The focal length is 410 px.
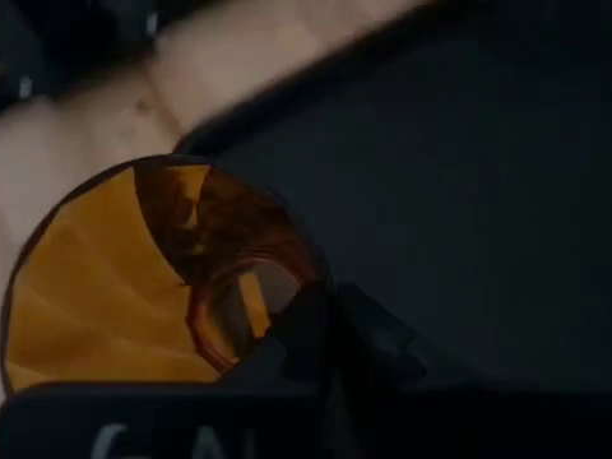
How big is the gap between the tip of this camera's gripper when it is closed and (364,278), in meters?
0.159

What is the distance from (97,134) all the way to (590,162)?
0.358 meters

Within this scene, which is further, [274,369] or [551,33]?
[551,33]

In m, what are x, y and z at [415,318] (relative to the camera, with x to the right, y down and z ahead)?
(0.067, 0.055, 0.255)

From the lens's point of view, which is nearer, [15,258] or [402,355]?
[402,355]

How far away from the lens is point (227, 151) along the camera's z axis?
0.974 ft

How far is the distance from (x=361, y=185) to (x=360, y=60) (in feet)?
0.346

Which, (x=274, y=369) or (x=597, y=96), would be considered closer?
(x=274, y=369)

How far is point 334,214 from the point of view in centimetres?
28.1

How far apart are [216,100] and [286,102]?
2.25 inches

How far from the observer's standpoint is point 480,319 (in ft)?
0.821

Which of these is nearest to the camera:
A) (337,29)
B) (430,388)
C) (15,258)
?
(430,388)

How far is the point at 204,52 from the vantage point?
1.106 feet

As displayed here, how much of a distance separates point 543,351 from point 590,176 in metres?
0.126

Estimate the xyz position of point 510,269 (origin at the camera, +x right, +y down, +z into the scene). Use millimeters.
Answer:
(129, 25, 261)

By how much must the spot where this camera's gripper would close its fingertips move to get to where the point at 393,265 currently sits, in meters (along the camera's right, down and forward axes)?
(0.048, 0.003, 0.157)

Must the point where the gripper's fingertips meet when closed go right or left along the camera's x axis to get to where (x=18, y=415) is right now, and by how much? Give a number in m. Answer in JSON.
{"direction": "left", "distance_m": 0.031}

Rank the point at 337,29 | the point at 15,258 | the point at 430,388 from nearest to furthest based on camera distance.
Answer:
the point at 430,388
the point at 15,258
the point at 337,29

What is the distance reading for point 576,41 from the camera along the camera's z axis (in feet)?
1.044

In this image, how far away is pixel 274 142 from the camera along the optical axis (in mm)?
300

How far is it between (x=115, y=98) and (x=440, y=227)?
266 mm

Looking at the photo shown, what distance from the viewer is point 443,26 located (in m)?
0.326

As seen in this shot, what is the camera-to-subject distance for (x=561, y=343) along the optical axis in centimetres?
24.4

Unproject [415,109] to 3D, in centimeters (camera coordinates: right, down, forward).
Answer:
(8.0, -8.9, 30.6)

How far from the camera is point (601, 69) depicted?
0.307 metres

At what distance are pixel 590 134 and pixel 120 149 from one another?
1.114 feet

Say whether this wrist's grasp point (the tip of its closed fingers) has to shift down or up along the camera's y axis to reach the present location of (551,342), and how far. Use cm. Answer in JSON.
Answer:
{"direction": "down", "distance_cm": 4.7}
